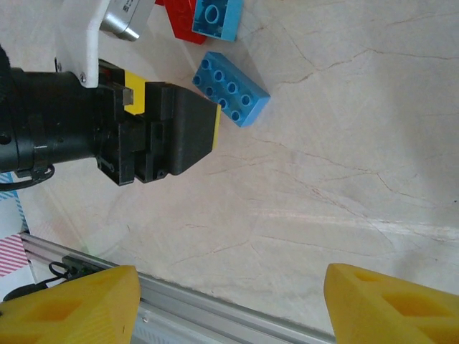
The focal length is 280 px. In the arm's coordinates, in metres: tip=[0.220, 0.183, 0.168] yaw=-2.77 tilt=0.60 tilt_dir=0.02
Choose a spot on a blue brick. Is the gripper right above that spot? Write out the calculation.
Blue brick: at (219, 79)
Going straight down, the gripper lands at: (338, 172)
Error right in the image: about -0.095 m
Error up in the image: about 0.073 m
Image right, in the arm's axes = (cos(yaw), sin(yaw)) = (cos(-2.77), sin(-2.77)) = (-0.932, -0.363)
Image up, in the arm's axes = (-sin(yaw), cos(yaw)) = (0.363, -0.932)
Move = error right * image right + error up * image up = -0.095 * (-0.932, -0.363) + 0.073 * (0.363, -0.932) = (0.115, -0.034) m
Target = tip + move = (0.220, 0.183) + (0.115, -0.034) = (0.335, 0.149) m
Distance to move = sqrt(0.115^2 + (-0.034)^2) = 0.120 m
Lined up (within 0.02 m)? 0.120 >= 0.02, so no
